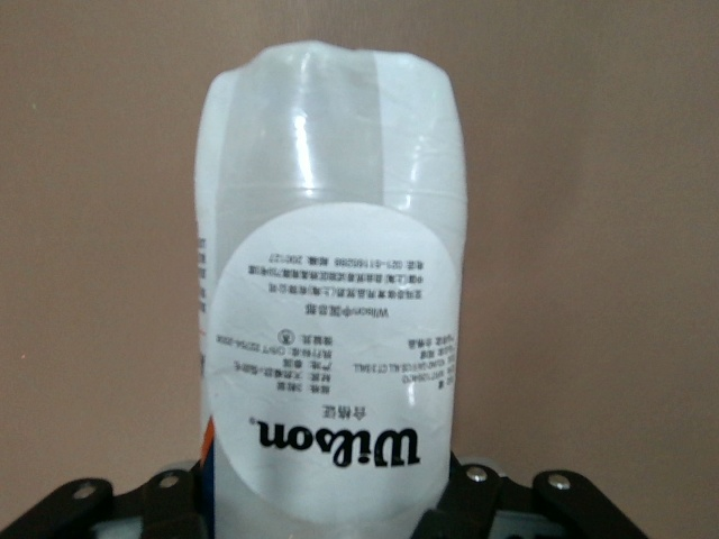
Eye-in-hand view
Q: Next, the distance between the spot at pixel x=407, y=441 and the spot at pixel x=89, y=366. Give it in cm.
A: 21.9 cm
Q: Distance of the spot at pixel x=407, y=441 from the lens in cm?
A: 10.3 cm
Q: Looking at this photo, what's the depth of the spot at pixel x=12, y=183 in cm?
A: 22.5 cm
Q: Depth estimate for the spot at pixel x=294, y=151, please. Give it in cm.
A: 9.7 cm
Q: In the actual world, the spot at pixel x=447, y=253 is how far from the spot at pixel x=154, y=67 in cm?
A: 18.5 cm
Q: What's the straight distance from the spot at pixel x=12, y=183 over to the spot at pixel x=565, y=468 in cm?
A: 33.4 cm
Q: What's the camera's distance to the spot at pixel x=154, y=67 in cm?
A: 20.9 cm
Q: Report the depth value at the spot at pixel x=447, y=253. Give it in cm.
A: 10.7 cm
